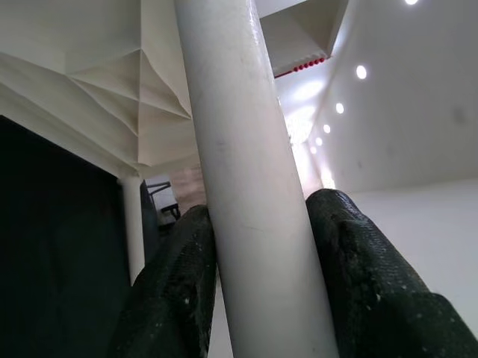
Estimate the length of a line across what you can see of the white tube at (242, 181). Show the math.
Real span ≈ 2.6 cm
Opposite edges: (206, 187), (297, 172)
Span in pixels = √((297 - 206)² + (187 - 172)²) = 92 px
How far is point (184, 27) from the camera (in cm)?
9.4
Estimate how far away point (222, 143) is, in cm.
8.2
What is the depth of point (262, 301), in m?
0.071
